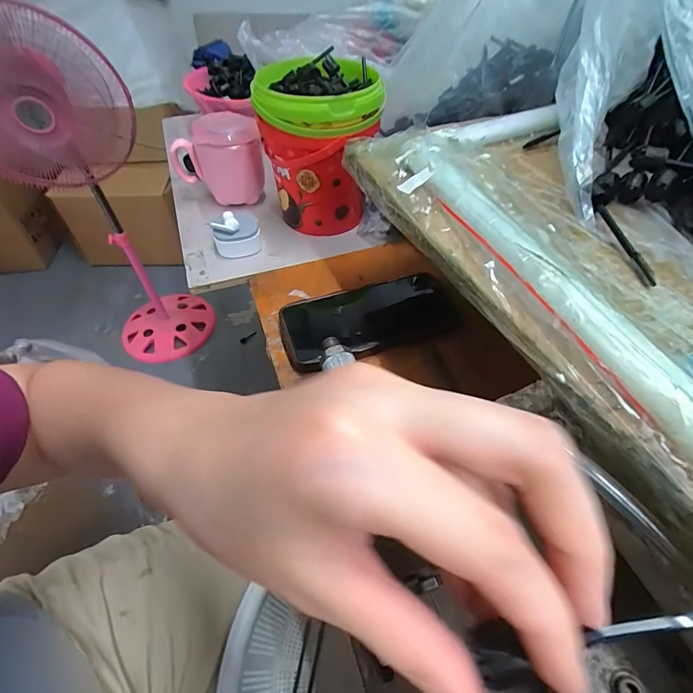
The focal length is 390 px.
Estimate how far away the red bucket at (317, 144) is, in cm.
45.2
